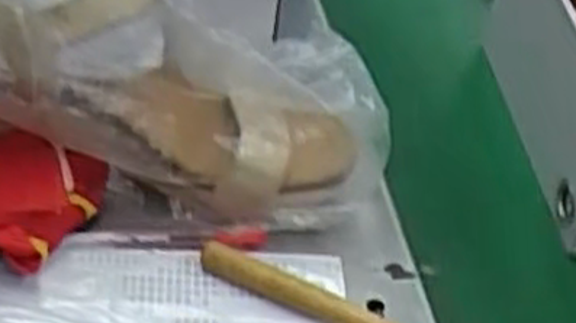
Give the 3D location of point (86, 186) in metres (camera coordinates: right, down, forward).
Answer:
(-0.113, 0.014, 0.614)

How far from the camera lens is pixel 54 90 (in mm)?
580

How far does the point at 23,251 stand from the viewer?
57.0 centimetres

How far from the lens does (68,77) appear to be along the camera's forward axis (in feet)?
1.90

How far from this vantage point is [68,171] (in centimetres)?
59.5

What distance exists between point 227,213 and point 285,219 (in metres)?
0.03

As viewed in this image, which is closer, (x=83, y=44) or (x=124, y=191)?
(x=83, y=44)

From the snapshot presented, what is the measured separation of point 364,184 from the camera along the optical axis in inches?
24.96

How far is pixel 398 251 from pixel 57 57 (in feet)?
0.70

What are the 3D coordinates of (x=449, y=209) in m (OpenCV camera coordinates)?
(0.115, 0.035, 0.809)

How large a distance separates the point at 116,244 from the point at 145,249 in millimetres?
17

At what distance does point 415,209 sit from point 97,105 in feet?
0.99

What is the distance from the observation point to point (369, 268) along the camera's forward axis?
0.61 m

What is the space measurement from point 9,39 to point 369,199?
0.22m

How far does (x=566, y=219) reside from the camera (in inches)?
25.62

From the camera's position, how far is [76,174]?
1.997 feet

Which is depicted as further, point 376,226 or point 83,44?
point 376,226

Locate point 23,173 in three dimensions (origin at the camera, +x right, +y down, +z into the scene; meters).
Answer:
(-0.145, 0.006, 0.598)

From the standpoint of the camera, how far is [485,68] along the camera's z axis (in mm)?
809

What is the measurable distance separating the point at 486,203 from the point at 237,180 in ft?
0.83
